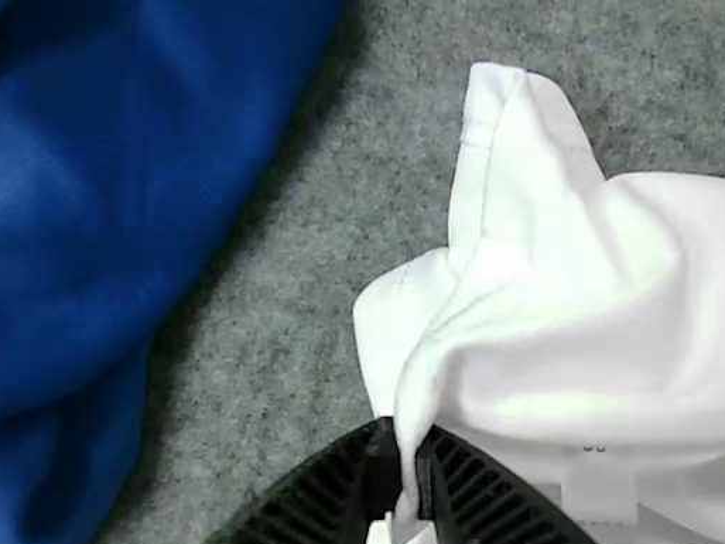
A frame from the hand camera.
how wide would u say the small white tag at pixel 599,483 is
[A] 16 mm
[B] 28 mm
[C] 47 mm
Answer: A
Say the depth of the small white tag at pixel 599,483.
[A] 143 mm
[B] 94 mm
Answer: A
